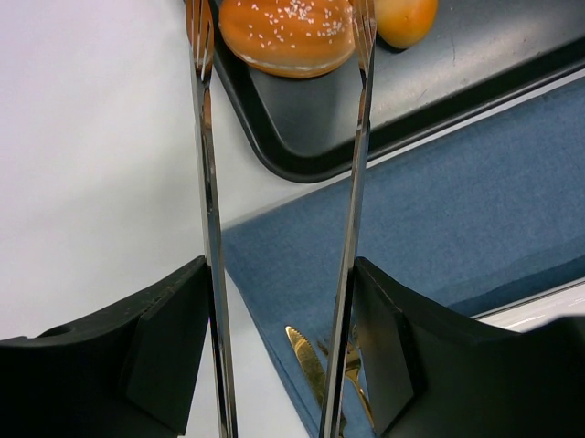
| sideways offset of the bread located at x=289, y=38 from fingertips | 4 millimeters right |
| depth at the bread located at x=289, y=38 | 197 millimeters |
